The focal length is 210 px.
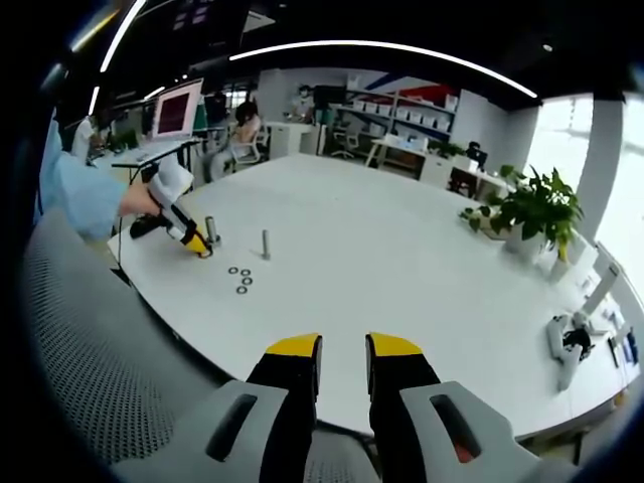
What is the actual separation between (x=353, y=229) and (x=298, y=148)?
374.0cm

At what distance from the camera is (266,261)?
39.8cm

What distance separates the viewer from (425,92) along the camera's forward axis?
12.743ft

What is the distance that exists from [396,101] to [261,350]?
550.9 centimetres

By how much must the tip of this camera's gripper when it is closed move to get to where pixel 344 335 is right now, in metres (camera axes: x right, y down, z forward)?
(-0.001, 0.082, 0.160)

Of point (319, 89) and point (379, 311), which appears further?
point (319, 89)

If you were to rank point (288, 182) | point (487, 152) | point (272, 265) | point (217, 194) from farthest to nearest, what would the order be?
1. point (487, 152)
2. point (288, 182)
3. point (217, 194)
4. point (272, 265)

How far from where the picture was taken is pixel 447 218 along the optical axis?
2.334 ft

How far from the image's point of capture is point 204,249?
1.231 ft

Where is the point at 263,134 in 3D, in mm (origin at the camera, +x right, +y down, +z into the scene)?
(-1411, -2022, 3507)

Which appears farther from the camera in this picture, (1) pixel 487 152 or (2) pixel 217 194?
(1) pixel 487 152

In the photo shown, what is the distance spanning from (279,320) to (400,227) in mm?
431

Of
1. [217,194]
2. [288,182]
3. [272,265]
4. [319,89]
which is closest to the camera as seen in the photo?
[272,265]

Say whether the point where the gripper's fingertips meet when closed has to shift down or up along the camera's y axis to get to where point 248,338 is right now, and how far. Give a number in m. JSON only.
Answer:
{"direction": "down", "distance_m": 0.081}

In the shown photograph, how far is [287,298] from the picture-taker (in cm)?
33.1

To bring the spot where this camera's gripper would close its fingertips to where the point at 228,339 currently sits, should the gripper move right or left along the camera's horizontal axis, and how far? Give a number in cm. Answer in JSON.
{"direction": "left", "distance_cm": 16.3}

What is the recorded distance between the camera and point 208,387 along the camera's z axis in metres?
0.18

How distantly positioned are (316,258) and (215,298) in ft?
0.69

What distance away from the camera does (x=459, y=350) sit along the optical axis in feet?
0.90

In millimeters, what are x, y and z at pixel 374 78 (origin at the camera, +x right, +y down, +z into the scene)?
(938, -4072, 4161)

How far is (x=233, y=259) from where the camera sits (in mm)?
386

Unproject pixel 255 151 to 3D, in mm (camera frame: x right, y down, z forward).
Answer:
(-993, -1077, 2270)

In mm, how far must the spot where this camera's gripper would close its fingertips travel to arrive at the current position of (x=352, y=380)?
160

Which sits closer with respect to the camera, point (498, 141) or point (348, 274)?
point (348, 274)

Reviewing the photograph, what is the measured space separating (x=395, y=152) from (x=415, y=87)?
6.145 ft

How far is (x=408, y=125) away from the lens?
14.278 ft

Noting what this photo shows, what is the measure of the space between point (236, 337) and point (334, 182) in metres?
0.70
